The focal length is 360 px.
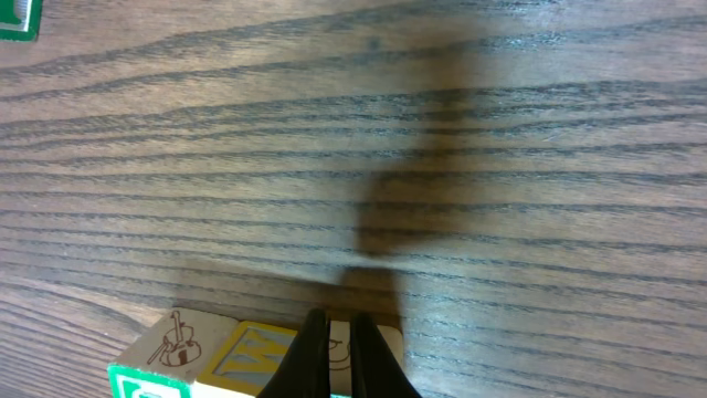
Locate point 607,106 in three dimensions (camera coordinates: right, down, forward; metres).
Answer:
(0.062, -0.022, 0.086)

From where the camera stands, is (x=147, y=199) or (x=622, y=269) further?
(x=147, y=199)

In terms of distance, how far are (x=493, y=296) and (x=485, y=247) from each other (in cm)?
1.7

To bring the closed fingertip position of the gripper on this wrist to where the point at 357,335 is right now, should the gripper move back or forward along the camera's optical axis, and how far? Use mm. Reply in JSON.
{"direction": "back", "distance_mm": 17}

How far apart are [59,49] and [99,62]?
0.051 ft

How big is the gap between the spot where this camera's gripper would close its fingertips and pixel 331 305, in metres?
0.028

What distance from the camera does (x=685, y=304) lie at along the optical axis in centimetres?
9.6

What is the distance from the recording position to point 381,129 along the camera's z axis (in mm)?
100

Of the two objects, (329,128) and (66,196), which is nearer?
(329,128)

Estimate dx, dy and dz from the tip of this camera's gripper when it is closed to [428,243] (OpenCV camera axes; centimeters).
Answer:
(2.4, -2.1, 1.3)

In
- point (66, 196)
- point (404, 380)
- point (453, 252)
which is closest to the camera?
point (404, 380)

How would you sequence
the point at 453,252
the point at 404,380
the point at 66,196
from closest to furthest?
the point at 404,380 < the point at 453,252 < the point at 66,196

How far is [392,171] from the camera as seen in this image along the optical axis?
0.339 feet

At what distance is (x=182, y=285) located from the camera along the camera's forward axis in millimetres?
135

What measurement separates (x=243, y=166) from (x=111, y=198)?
5.7 centimetres

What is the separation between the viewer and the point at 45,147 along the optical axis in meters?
0.129

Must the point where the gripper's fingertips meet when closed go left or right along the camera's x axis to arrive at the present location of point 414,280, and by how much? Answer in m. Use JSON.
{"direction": "right", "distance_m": 0.020}

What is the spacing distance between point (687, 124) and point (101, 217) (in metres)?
0.182

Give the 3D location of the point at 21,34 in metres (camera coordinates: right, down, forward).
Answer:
(-0.105, -0.052, 0.114)

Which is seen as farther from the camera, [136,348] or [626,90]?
[136,348]

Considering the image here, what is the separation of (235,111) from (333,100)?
0.031 metres

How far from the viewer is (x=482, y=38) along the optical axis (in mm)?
88

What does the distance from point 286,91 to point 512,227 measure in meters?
0.075

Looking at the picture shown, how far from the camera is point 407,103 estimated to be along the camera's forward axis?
9.6 centimetres

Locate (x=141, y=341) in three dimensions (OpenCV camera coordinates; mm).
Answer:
(-70, 49, 120)

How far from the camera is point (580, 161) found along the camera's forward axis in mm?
91

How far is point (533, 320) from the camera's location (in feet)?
0.353
